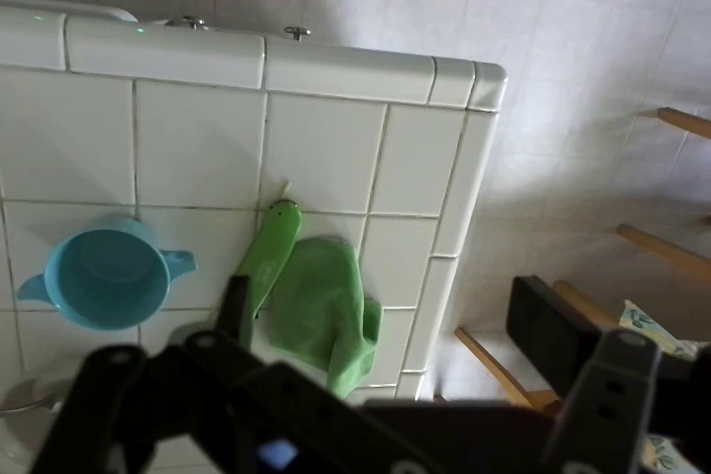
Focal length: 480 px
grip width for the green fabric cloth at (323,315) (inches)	4.6
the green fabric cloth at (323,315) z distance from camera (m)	0.488
